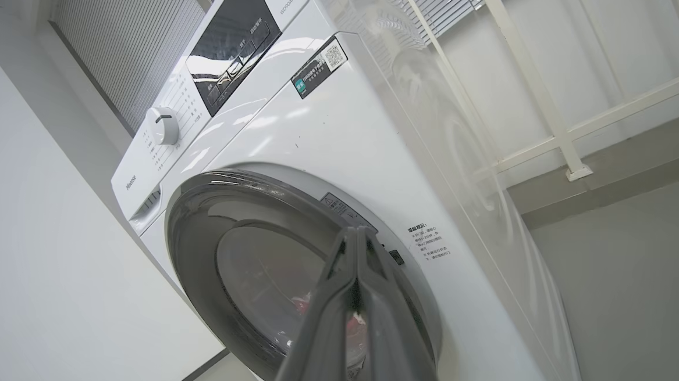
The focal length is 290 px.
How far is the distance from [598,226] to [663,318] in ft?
1.141

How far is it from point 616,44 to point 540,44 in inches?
8.07

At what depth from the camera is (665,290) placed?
0.542m

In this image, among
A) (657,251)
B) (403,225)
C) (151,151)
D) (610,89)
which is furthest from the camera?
(610,89)

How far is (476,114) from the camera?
100.0 centimetres

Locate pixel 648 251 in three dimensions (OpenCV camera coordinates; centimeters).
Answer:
(73.7, 14.7, 63.7)

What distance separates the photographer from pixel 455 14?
35.79 inches

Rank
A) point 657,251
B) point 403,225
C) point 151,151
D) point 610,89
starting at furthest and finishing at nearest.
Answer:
point 610,89 → point 657,251 → point 151,151 → point 403,225

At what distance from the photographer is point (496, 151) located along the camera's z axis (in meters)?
1.026

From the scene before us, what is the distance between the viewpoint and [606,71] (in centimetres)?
82.0

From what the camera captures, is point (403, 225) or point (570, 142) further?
point (570, 142)

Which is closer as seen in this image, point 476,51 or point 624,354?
point 624,354

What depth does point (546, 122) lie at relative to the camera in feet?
3.044

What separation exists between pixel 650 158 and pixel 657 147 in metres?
0.054

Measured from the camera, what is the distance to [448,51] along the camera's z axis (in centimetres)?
96.2

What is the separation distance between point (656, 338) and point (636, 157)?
0.615 meters

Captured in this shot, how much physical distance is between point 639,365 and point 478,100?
81.6cm

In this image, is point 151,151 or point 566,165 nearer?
point 151,151

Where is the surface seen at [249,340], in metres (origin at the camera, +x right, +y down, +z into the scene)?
(-0.162, 0.271, 0.516)

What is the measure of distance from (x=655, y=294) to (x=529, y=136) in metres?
0.581

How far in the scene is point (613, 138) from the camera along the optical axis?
0.897 metres

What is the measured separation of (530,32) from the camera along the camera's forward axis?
0.854 meters

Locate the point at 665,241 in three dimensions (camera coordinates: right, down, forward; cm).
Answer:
(77.7, 12.3, 62.9)
